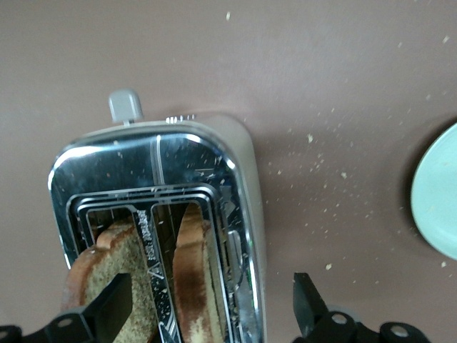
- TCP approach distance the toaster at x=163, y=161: 29 mm.
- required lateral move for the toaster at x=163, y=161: Left.
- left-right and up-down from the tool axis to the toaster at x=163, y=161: Left by 35 mm; up by 69 mm.
